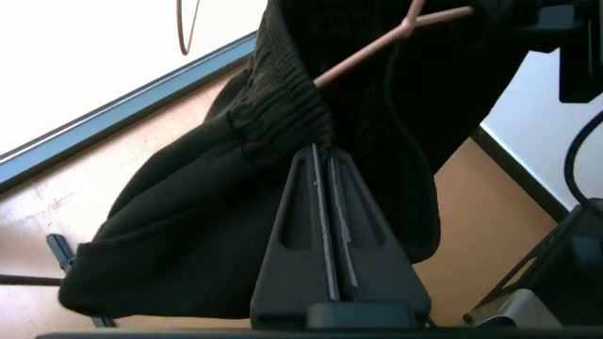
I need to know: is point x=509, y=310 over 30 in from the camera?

No.

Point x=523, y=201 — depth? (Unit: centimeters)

The estimated depth of point x=523, y=201 from the camera is 137.8 cm.

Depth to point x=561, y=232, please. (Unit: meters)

Relative to the camera, point x=561, y=232 sits at a depth of 0.426 m.

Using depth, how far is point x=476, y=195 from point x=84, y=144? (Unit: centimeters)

Taking depth into account, point x=476, y=195 and point x=84, y=144 are 160.5 cm apart.

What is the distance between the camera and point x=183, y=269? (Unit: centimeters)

In camera coordinates, point x=183, y=269 has a depth of 14.7 cm.

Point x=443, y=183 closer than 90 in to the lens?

Yes.

